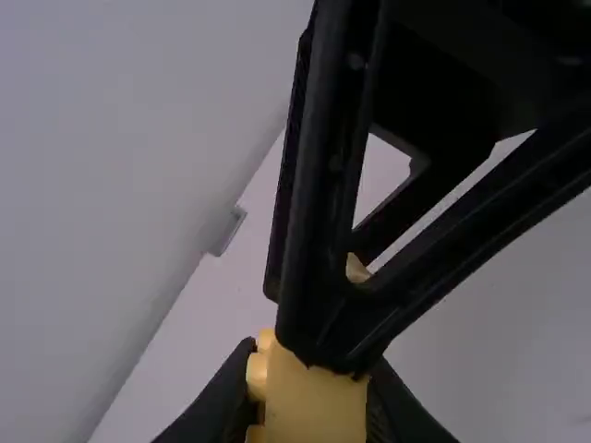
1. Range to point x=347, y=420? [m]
0.057 m
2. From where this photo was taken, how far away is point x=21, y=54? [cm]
30.7 cm
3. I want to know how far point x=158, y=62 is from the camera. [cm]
38.5 cm
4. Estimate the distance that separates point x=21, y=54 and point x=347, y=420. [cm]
39.5 cm
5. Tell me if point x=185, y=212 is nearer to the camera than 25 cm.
nope
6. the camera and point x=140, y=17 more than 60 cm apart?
nope
